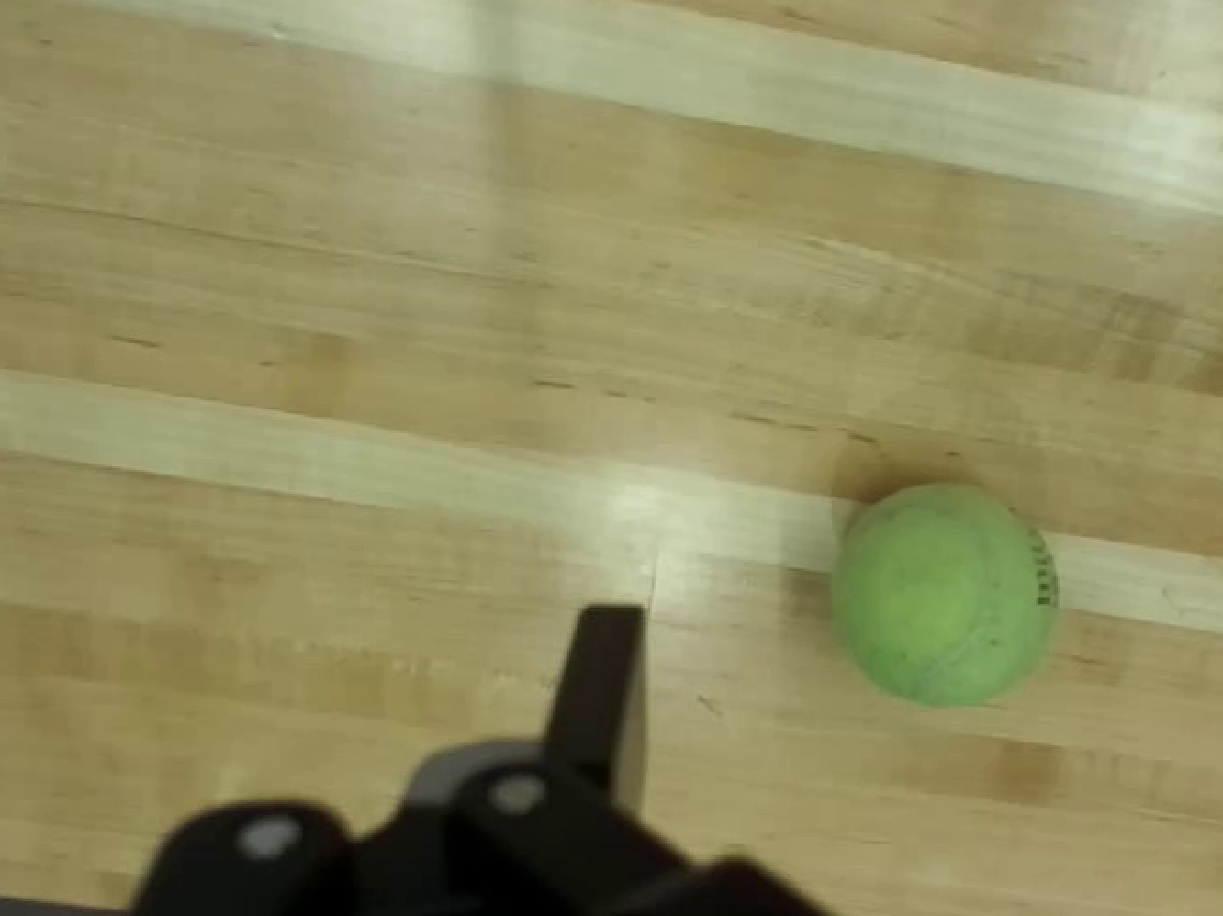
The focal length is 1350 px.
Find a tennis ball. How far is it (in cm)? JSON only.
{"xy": [946, 595], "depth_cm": 36.4}
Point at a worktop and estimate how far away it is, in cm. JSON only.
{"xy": [149, 595], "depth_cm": 41.6}
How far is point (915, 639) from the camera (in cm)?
36.8
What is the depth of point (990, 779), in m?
0.462
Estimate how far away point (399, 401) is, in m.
0.393
